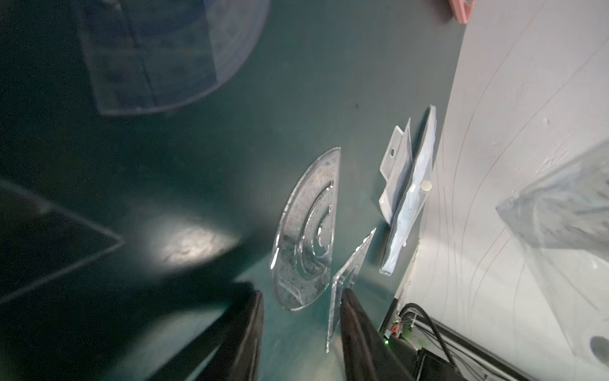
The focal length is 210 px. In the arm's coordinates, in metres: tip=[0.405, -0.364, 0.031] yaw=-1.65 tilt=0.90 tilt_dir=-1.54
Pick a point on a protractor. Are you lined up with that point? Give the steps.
Protractor: at (306, 237)
Spot straight below the gripper: (275, 285)
Offset right in the image ≈ 0.025 m
Offset up in the image ≈ 0.013 m
Image right, in the arm's axes = (cos(yaw), sin(yaw)) = (cos(-1.65), sin(-1.65)) = (-0.079, -0.997)
Image up, in the arm's axes = (-sin(yaw), cos(yaw)) = (0.997, -0.079)
Move = offset right * image right + offset up * image up = 0.025 * (-0.079, -0.997) + 0.013 * (0.997, -0.079) = (0.011, -0.026) m
New position = tip + move = (0.405, -0.364) + (0.011, -0.026) = (0.416, -0.390) m
Distance to move = sqrt(0.011^2 + (-0.026)^2) = 0.028 m
Lined up (within 0.02 m)? 0.028 >= 0.02, so no
